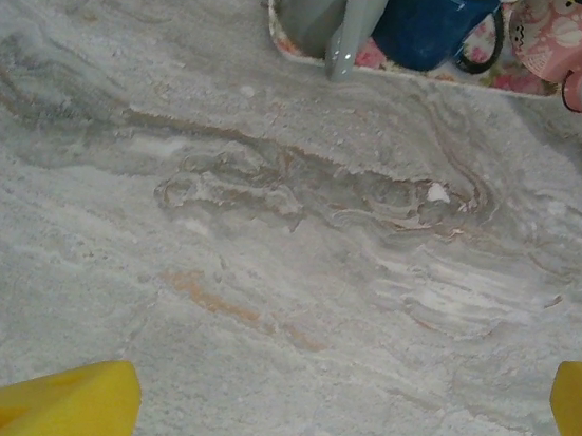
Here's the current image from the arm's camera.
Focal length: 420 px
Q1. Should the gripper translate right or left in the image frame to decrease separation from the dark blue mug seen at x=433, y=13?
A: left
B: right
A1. B

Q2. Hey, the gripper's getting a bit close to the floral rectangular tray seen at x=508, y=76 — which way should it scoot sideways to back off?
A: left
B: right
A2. A

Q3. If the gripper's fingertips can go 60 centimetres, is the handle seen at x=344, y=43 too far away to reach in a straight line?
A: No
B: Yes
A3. A

